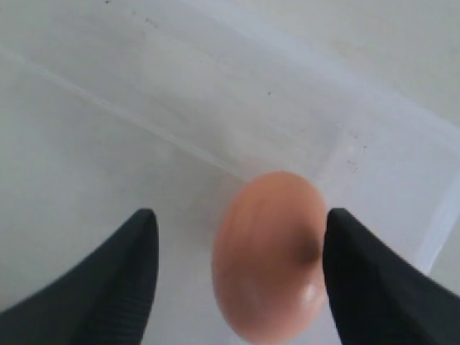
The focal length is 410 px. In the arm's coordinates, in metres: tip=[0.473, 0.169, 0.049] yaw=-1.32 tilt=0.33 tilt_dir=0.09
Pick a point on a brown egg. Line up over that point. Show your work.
Brown egg: at (269, 290)
Going straight down, the gripper lands at: (241, 230)
Error right in the picture ≈ 0.009 m
Error up in the picture ≈ -0.017 m
Picture right, in the arm's axes = (cos(yaw), sin(yaw)) = (cos(-1.32), sin(-1.32)) = (0.248, -0.969)
Picture up, in the arm's axes = (-sin(yaw), cos(yaw)) = (0.969, 0.248)
Move = error right × picture right + error up × picture up = 0.009 × (0.248, -0.969) + (-0.017) × (0.969, 0.248) = (-0.014, -0.013) m
Target = tip + move = (0.473, 0.169) + (-0.014, -0.013) = (0.459, 0.156) m
Length of the move = √((-0.014)² + (-0.013)²) = 0.019 m
Already lined up (within 0.02 m)? 0.019 < 0.02, so yes
